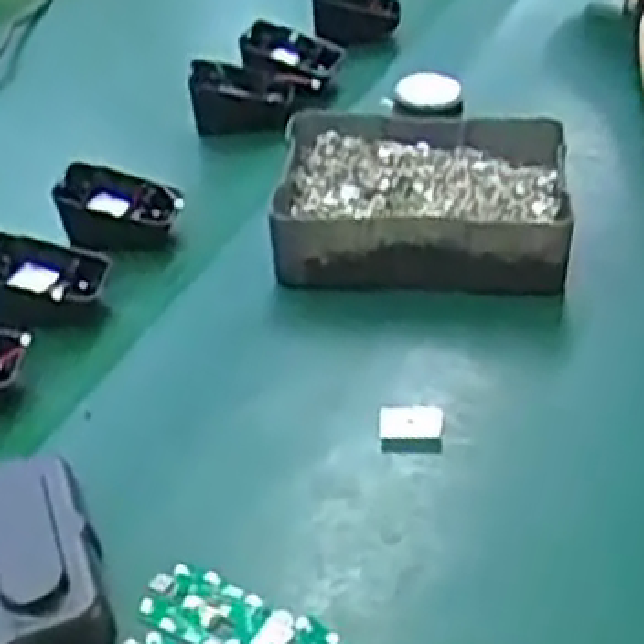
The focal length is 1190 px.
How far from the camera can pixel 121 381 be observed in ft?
1.948

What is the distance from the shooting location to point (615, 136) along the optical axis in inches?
31.15

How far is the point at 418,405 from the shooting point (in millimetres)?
566

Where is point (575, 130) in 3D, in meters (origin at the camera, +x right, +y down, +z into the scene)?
(0.171, -0.129, 0.798)

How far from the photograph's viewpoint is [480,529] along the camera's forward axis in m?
0.528

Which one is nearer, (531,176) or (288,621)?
(288,621)

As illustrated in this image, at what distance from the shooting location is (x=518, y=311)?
63.9 cm

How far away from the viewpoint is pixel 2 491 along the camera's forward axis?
504 millimetres

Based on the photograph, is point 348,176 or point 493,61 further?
point 493,61

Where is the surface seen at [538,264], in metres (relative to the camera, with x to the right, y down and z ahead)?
(0.115, -0.031, 0.627)

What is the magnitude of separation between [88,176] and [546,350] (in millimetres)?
292

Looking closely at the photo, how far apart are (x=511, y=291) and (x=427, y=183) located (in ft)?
0.290

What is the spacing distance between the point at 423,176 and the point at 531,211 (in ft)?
0.234

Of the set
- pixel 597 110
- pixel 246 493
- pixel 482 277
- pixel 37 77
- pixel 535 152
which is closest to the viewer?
pixel 246 493

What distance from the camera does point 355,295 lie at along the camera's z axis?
2.126ft

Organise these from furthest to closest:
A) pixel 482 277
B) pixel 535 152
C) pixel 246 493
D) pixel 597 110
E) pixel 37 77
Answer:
pixel 37 77
pixel 597 110
pixel 535 152
pixel 482 277
pixel 246 493

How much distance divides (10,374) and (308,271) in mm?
165

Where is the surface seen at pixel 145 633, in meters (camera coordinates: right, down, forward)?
(-0.070, 0.123, 0.468)

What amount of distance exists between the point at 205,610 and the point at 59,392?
172 millimetres

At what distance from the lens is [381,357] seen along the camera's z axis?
608 millimetres

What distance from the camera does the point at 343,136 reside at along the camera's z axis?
71.7 cm

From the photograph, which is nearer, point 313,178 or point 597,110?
point 313,178

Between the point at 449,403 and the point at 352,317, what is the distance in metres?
0.091
